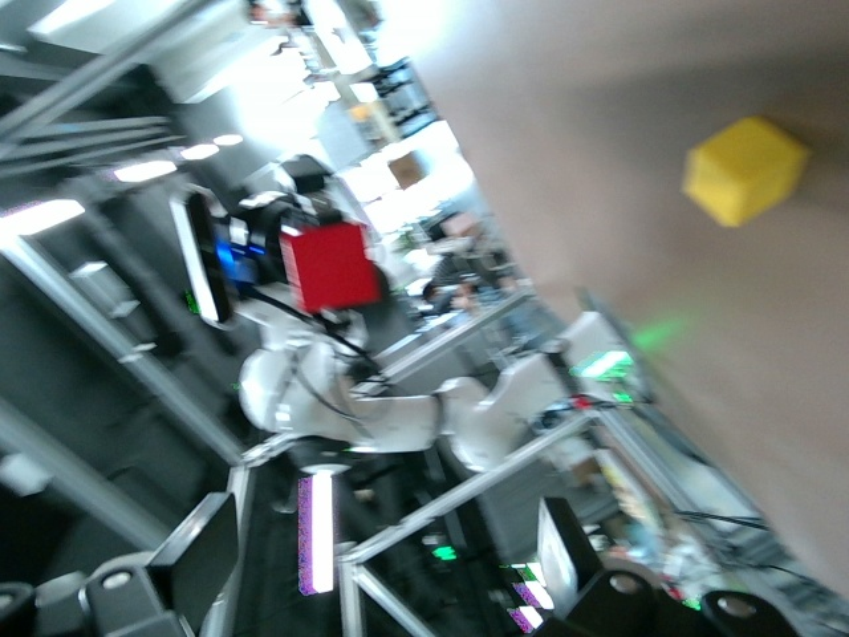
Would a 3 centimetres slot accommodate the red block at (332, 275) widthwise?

No

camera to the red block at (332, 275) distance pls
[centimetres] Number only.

32.7

